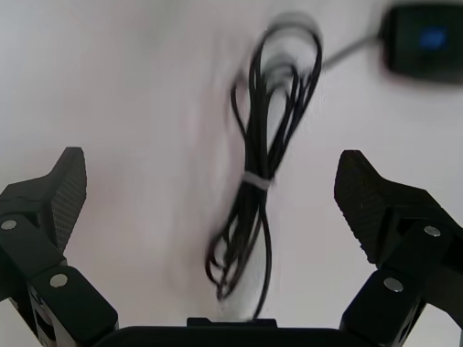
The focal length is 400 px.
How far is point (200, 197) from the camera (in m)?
0.228
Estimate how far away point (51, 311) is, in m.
0.074
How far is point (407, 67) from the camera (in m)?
0.257
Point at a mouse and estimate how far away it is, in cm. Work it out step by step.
Position in the image: (444, 41)
Edge pixels: (439, 81), (445, 3)
Apparent size = √((445 − 439)² + (81 − 3)²) = 78 px
Actual size ≈ 5.1 cm
Distance = focal length × actual size ÷ apparent size = 400 × 5.1 ÷ 78 = 26.2 cm
